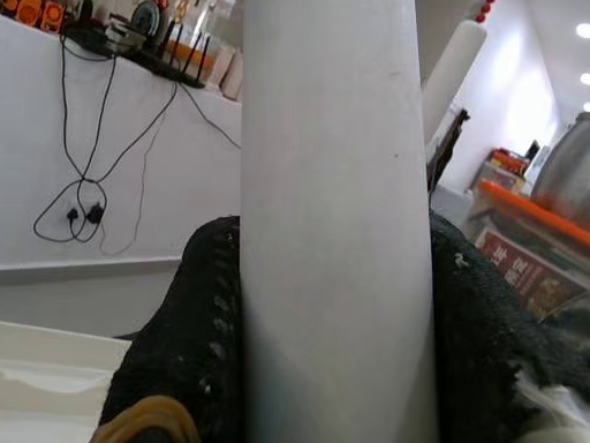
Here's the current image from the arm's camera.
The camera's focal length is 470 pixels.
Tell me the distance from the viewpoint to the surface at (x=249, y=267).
approximately 7.1 centimetres
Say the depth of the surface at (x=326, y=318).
approximately 6.5 centimetres
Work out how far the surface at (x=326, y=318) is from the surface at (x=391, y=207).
approximately 1.9 centimetres
